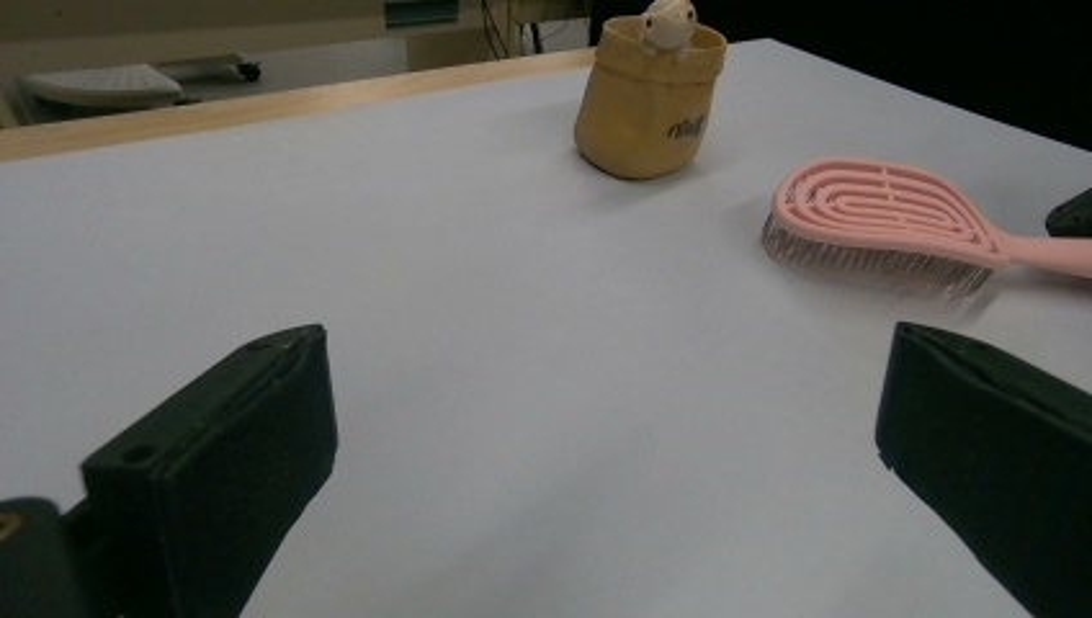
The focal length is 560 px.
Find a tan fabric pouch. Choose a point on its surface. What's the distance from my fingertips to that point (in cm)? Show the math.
Where the fingertips would meet: at (593, 346), depth ~ 11.4 cm
Tan fabric pouch: at (642, 119), depth ~ 31.9 cm
Ahead = object depth - fingertip depth = 31.9 - 11.4 = 20.5 cm
Right of the fingertips ~ 4.5 cm
Down from the fingertips ~ -11.6 cm
Straight-line distance = sqrt(ahead**2 + right**2 + down**2) = sqrt(20.5**2 + 4.5**2 + (-11.6)**2) = 24.0 cm
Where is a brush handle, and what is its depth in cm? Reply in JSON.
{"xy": [1052, 253], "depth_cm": 28.6}
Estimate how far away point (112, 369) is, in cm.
19.7
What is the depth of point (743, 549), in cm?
17.1
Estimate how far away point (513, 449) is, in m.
0.19
